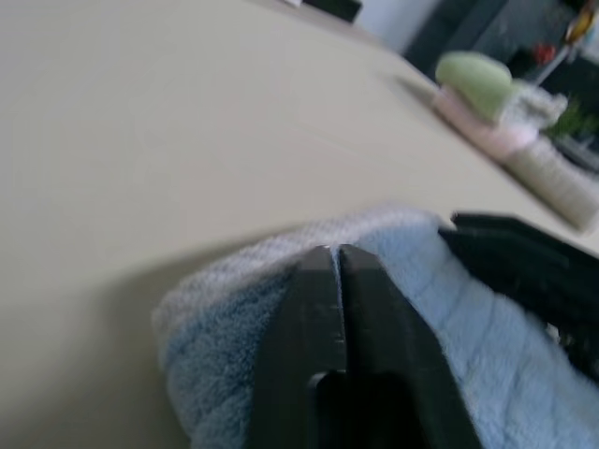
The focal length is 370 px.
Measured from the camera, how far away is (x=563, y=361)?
0.429ft

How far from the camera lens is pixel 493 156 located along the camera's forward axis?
455mm

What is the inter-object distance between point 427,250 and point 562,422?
0.072 m

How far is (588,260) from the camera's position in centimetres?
16.0

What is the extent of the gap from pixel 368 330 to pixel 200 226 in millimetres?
80

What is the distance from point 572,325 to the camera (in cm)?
13.8

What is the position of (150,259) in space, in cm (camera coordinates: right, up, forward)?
(-4.2, -1.0, 10.6)

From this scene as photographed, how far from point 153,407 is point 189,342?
1.5 centimetres

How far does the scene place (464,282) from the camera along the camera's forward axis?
147 mm

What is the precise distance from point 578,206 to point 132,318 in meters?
0.490

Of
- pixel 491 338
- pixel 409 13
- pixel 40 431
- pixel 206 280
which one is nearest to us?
pixel 40 431

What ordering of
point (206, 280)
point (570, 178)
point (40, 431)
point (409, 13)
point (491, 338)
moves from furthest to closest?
point (409, 13) > point (570, 178) > point (491, 338) > point (206, 280) > point (40, 431)

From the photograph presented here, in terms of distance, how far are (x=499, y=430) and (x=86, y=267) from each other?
0.113 metres

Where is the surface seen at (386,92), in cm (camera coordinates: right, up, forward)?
(10.2, 15.5, 42.4)

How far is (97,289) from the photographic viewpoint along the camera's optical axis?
9.2 centimetres

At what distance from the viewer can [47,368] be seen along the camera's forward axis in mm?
75

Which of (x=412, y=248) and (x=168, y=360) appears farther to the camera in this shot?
(x=412, y=248)

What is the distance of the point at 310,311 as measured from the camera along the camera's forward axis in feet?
0.220

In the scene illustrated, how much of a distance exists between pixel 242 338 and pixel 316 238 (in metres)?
0.053

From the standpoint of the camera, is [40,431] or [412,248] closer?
[40,431]

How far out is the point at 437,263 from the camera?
150mm

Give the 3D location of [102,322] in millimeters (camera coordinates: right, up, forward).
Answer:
(-46, -23, 87)
